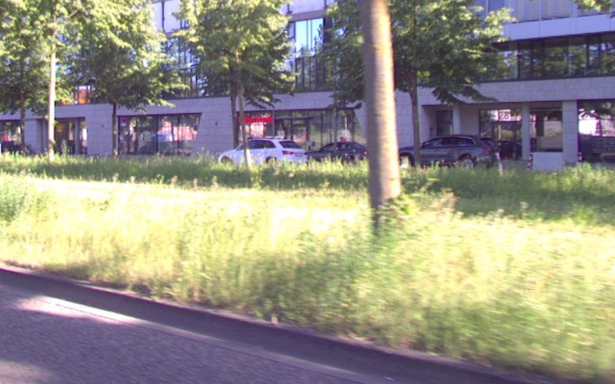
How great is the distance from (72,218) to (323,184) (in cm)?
867

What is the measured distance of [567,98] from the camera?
39601 millimetres

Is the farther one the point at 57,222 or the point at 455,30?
the point at 455,30

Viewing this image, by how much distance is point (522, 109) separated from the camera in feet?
141

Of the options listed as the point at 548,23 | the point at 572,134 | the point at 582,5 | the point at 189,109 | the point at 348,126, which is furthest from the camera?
the point at 189,109

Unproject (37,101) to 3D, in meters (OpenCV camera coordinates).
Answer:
(-19.01, -6.16, 45.32)

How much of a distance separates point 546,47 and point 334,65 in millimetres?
17817

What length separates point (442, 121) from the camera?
4696 centimetres

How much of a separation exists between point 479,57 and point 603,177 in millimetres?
13876

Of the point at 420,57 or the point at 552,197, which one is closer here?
the point at 552,197

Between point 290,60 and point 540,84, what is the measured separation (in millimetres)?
14480

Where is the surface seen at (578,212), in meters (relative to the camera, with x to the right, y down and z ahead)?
(4.23, 0.28, 11.58)

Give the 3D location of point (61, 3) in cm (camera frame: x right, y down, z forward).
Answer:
(-883, -658, 2293)

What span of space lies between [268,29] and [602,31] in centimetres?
2322

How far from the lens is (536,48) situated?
4251cm

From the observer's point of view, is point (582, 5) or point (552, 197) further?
point (582, 5)

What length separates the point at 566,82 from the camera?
39490 mm

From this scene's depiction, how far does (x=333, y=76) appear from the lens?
3275 cm

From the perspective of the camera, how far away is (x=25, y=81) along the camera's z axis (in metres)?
45.9

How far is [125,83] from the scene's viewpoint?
39449 mm

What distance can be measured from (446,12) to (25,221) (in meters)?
23.0

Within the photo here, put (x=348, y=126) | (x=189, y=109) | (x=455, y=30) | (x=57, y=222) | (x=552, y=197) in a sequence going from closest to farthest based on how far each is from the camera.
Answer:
(x=57, y=222) < (x=552, y=197) < (x=455, y=30) < (x=348, y=126) < (x=189, y=109)

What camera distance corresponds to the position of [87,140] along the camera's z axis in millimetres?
71799
